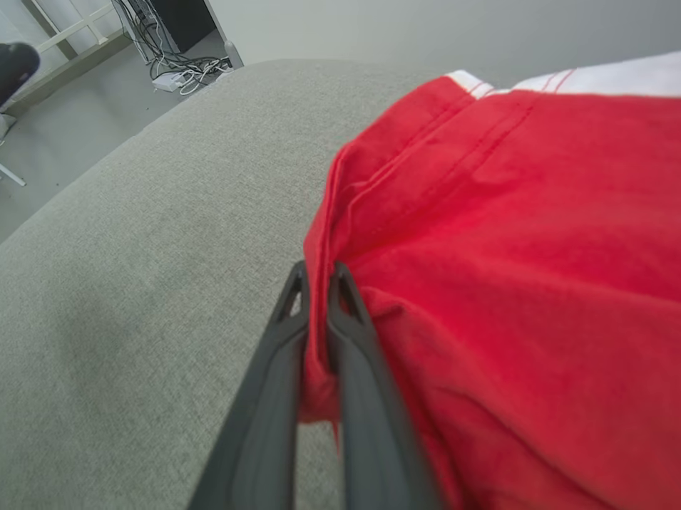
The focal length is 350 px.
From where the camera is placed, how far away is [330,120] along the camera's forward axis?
1.014 feet

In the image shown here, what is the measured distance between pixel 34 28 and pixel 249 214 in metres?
2.979

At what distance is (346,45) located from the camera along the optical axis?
71.3 centimetres

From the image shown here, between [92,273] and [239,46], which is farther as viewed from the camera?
[239,46]

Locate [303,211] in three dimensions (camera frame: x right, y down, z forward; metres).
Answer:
(-0.025, -0.029, 0.230)

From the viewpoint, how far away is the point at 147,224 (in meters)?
0.272

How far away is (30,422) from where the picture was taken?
19.0cm

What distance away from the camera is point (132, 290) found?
229 millimetres

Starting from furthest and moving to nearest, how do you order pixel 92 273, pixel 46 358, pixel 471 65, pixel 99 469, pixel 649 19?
pixel 471 65 → pixel 649 19 → pixel 92 273 → pixel 46 358 → pixel 99 469

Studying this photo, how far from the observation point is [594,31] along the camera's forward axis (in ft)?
1.404

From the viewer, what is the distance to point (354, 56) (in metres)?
0.720

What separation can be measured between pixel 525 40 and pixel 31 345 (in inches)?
25.65

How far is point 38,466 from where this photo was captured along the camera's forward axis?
0.567 ft

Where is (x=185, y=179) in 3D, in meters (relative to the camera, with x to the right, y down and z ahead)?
(-0.138, -0.068, 0.303)

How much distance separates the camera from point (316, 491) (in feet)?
0.425

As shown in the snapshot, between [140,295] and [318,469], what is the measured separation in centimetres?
16.1

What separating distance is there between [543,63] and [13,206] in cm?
185.6

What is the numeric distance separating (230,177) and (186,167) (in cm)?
6.6

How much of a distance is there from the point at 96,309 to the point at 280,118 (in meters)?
0.228

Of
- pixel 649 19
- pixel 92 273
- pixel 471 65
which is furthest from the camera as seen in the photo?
pixel 471 65

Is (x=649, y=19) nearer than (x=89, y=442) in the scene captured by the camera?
No

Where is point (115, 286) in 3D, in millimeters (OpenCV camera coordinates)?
(-157, 22, 236)

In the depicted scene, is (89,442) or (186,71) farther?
(186,71)
